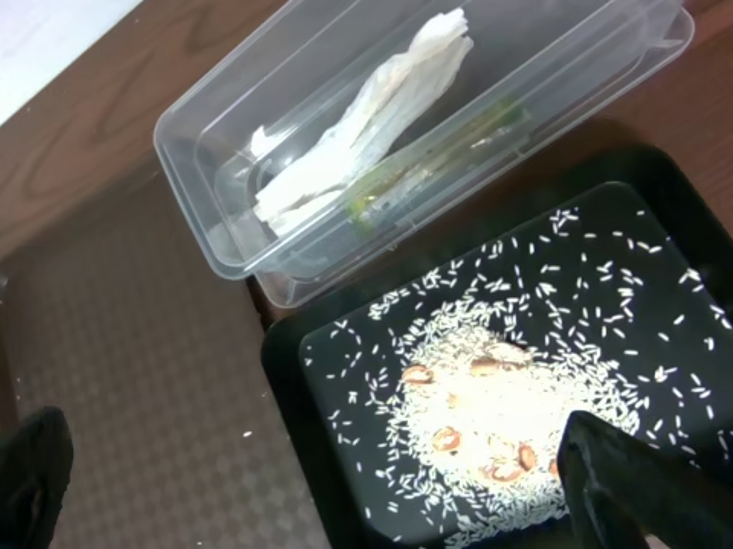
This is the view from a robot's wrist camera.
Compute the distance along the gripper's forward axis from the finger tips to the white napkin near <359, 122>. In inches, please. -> approximately 11.7 inches
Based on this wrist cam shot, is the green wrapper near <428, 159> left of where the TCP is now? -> no
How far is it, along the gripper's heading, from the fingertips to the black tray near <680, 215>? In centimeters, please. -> approximately 19.3 centimeters
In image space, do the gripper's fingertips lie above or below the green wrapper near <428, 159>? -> below
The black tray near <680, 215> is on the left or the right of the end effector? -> right
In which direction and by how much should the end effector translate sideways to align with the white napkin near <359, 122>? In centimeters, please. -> 3.5 centimeters right
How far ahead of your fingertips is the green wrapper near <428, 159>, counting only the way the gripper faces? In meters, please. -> approximately 0.249 meters
